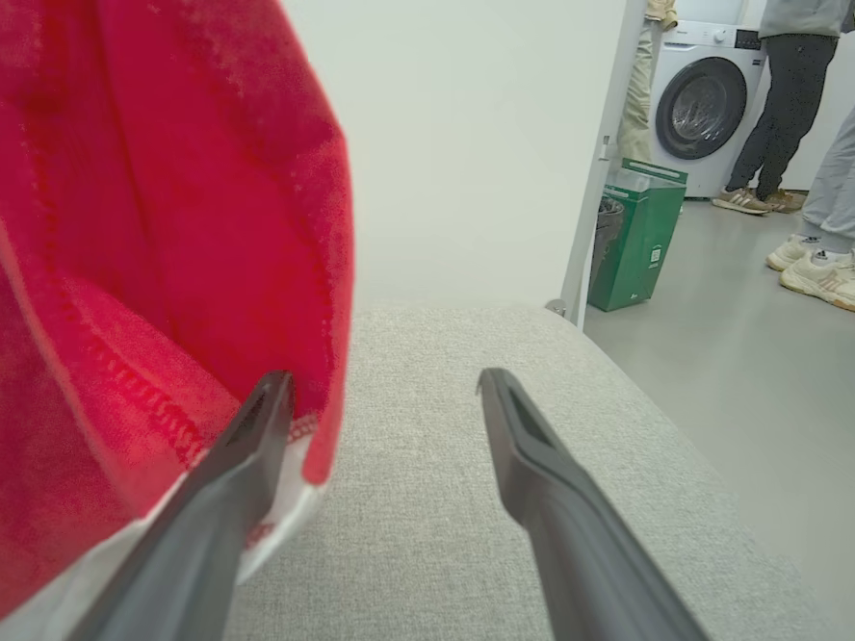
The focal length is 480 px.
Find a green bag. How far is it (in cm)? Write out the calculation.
Pixel: (645, 186)
Edge pixels: (615, 309), (651, 164)
Span in pixels = √((651 - 615)² + (309 - 164)²) = 149 px
Physical span ≈ 41.4 cm
Distance from the camera = focal length · physical span / span in pixels = 480 · 41.4 / 149 = 133.4 cm
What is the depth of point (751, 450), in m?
0.954
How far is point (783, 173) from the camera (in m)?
2.407
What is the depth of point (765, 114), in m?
2.227
